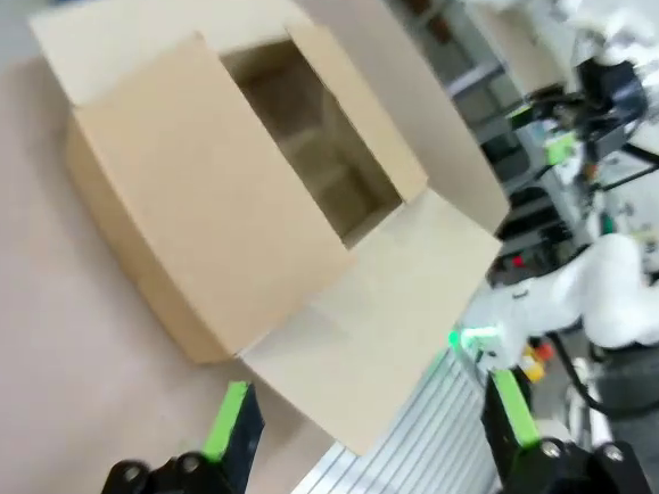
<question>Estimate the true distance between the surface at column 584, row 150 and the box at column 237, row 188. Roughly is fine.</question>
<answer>Around 363 mm.</answer>
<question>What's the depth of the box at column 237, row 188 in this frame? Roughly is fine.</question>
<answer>About 316 mm.</answer>
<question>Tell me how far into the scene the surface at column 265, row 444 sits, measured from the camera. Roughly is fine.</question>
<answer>Looks like 404 mm.</answer>
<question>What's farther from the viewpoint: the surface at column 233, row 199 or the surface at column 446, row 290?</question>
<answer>I'd go with the surface at column 446, row 290.</answer>
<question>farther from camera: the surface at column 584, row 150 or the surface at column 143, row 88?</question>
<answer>I think the surface at column 584, row 150.</answer>
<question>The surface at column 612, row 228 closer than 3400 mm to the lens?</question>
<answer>yes</answer>
